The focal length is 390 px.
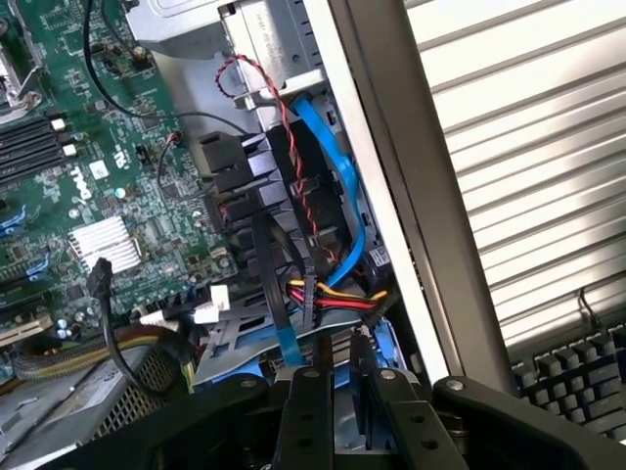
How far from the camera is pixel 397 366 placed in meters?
0.23

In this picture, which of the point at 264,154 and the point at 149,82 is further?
the point at 149,82

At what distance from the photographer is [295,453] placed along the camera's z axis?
0.07 metres

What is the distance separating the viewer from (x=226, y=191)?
0.845 ft

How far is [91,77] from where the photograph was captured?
291mm

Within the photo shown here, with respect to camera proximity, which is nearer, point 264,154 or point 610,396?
point 264,154

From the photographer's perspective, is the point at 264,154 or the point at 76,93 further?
the point at 76,93

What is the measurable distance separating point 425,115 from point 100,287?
239 millimetres

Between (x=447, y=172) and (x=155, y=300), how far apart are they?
0.27 meters

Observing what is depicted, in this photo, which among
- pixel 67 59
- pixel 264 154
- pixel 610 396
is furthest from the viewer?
pixel 610 396

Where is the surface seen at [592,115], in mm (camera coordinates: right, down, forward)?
(273, -121, 371)

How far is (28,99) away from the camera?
303mm

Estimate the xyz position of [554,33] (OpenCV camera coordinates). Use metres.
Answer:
(0.226, -0.192, 0.356)

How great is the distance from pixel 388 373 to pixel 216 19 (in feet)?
0.74

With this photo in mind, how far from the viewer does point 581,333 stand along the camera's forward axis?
0.39 metres

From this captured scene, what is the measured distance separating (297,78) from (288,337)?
12.1 cm

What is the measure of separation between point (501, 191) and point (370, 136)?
25.0 cm

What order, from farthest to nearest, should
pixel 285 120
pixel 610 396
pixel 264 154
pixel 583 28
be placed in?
pixel 610 396, pixel 583 28, pixel 264 154, pixel 285 120

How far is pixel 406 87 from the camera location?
7.17 inches

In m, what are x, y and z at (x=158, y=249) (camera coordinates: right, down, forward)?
(-0.133, 0.009, 0.332)

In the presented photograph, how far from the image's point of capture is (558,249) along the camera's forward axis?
0.39 meters

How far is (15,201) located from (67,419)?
0.19 meters

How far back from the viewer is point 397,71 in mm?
181
